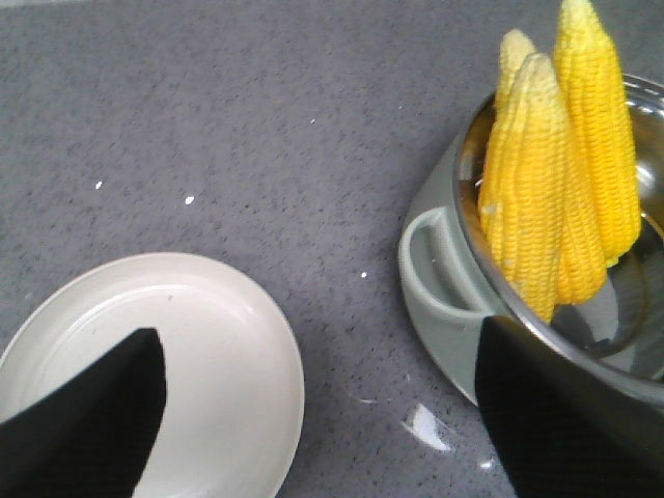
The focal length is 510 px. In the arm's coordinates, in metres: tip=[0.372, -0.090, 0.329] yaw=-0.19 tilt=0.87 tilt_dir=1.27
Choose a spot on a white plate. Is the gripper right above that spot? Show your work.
White plate: pixel (231, 424)
Spot straight below the gripper: (264, 448)
Error right in the picture ~ -0.022 m
Error up in the picture ~ 0.015 m
Picture right, in the arm's axes = (cos(yaw), sin(yaw)) = (cos(-0.19), sin(-0.19)) = (0.982, -0.189)
Picture up, in the arm's axes = (-sin(yaw), cos(yaw)) = (0.189, 0.982)
Move = error right * picture right + error up * picture up = -0.022 * (0.982, -0.189) + 0.015 * (0.189, 0.982) = (-0.019, 0.019) m
New position = tip + move = (0.372, -0.090) + (-0.019, 0.019) = (0.353, -0.071) m
Length of the move = sqrt((-0.019)**2 + 0.019**2) = 0.027 m
Lined up (within 0.02 m)? 0.027 >= 0.02, so no
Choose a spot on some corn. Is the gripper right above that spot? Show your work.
Corn: pixel (522, 201)
Spot straight below the gripper: (264, 448)
Error right in the picture ~ 0.132 m
Error up in the picture ~ 0.119 m
Picture right, in the arm's axes = (cos(yaw), sin(yaw)) = (cos(-0.19), sin(-0.19)) = (0.982, -0.189)
Picture up, in the arm's axes = (-sin(yaw), cos(yaw)) = (0.189, 0.982)
Move = error right * picture right + error up * picture up = 0.132 * (0.982, -0.189) + 0.119 * (0.189, 0.982) = (0.152, 0.092) m
New position = tip + move = (0.372, -0.090) + (0.152, 0.092) = (0.524, 0.002) m
Length of the move = sqrt(0.152**2 + 0.092**2) = 0.178 m
Lined up (within 0.02 m)? 0.178 >= 0.02, so no
